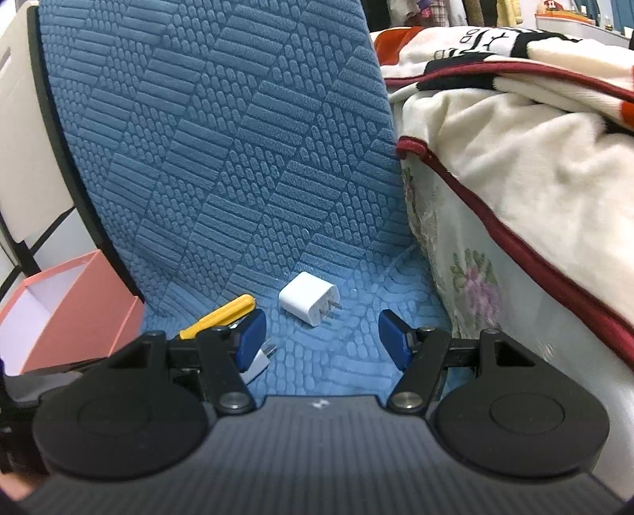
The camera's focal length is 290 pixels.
> i need the depth for pixel column 322, row 362
Use centimetres.
24 cm
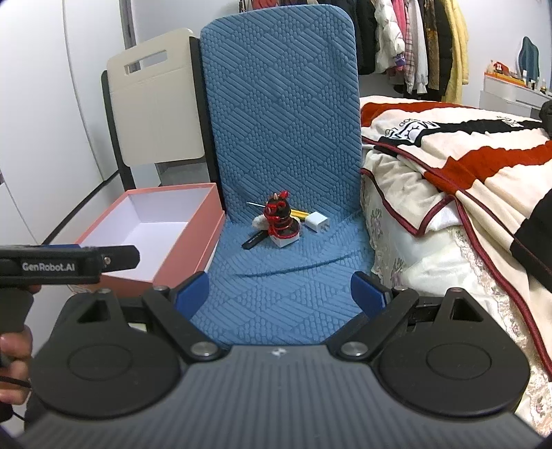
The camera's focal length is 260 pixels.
> i need the depth for pixel column 142, row 81
Use centimetres.
50 cm
